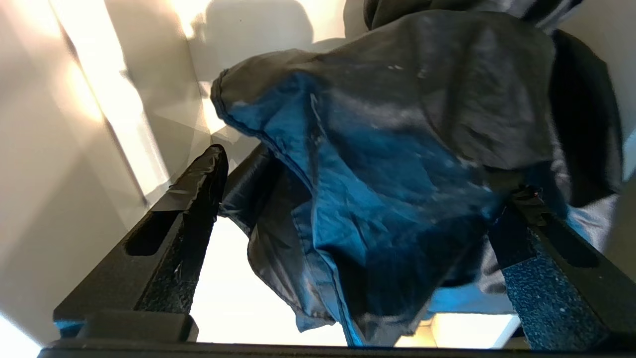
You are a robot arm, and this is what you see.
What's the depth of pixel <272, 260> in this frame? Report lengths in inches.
4.5 inches
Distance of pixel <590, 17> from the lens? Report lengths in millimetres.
129 millimetres
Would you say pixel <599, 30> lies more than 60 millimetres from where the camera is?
yes
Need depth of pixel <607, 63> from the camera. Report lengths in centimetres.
12.0 centimetres
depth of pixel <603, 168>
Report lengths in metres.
0.112 metres
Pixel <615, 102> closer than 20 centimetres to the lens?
yes
